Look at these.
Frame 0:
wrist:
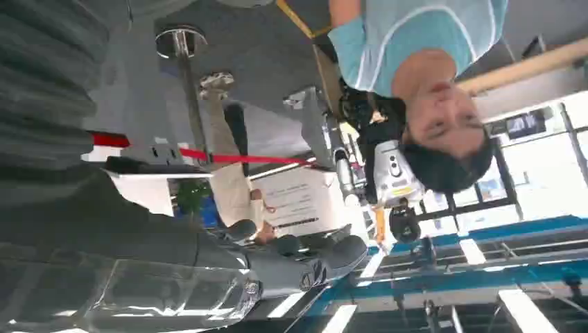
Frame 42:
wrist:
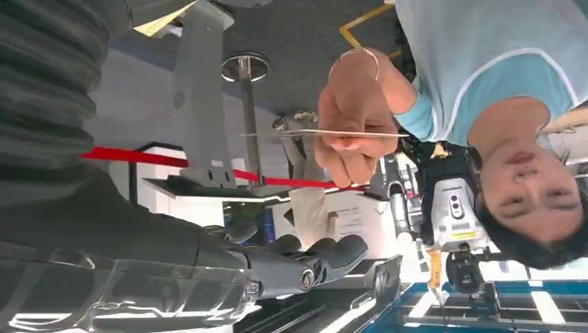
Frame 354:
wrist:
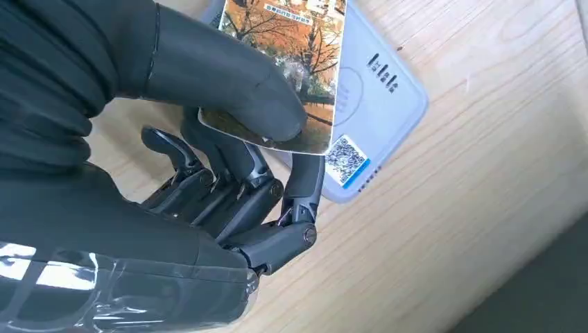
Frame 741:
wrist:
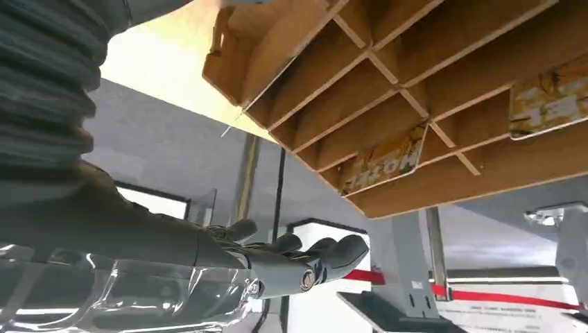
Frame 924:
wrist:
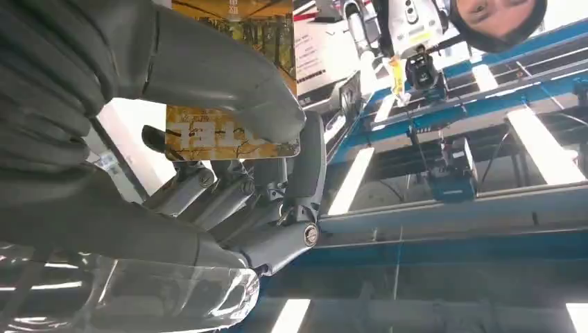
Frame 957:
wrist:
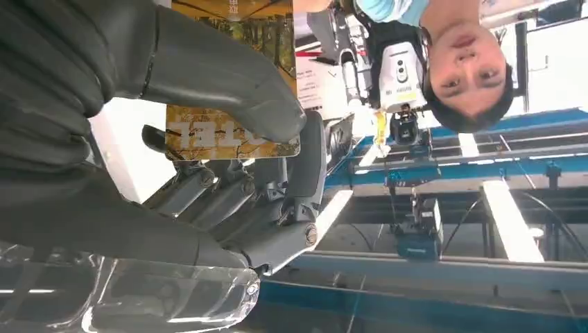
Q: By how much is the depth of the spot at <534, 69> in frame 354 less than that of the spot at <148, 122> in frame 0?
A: 1.13 metres
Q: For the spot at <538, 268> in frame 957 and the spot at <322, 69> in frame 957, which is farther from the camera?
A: The spot at <322, 69> in frame 957
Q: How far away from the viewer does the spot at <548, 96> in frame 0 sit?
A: 2.39 metres
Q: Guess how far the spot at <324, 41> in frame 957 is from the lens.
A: 3.43 metres
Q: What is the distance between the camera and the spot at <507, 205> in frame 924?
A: 2.07 metres
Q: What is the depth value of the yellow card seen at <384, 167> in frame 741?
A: 0.17 metres
